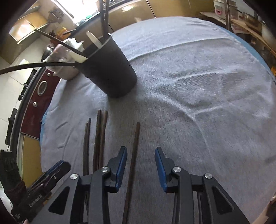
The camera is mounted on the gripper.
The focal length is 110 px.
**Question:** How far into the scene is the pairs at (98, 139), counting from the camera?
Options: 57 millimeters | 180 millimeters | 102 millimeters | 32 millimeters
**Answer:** 180 millimeters

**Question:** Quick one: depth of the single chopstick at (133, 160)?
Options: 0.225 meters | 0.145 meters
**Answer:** 0.145 meters

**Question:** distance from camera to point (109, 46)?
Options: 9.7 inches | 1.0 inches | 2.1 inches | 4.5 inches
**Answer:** 4.5 inches

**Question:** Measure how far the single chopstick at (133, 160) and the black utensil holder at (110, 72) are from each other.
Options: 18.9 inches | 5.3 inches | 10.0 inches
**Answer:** 5.3 inches

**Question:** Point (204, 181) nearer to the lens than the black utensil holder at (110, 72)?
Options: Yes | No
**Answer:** Yes

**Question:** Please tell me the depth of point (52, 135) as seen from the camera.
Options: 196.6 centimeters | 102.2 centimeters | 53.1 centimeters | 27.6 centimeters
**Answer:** 27.6 centimeters

